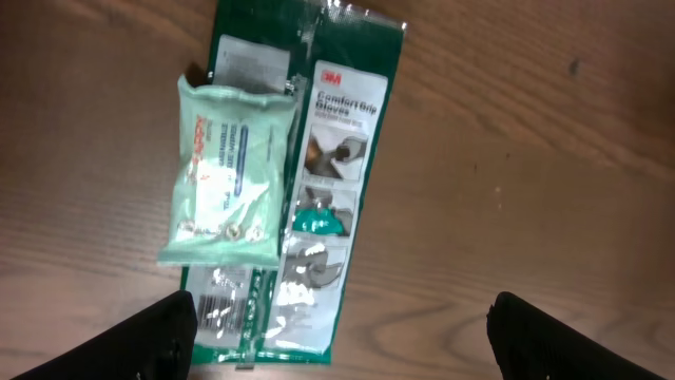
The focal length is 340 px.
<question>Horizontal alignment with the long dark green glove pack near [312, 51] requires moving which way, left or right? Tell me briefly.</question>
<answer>I'm going with left.</answer>
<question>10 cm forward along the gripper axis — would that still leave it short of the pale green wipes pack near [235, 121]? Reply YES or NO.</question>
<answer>YES.</answer>
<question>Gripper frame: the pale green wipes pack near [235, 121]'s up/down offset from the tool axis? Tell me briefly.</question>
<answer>Offset is 1.4 cm up.</answer>
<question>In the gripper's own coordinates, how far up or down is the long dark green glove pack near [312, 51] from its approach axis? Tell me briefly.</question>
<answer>Move the gripper 5.4 cm up.</answer>
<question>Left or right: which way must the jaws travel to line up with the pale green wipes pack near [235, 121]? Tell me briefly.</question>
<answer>Left, I think.</answer>
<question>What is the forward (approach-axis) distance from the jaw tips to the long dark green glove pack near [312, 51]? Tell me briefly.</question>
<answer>19.9 cm along the approach axis.</answer>
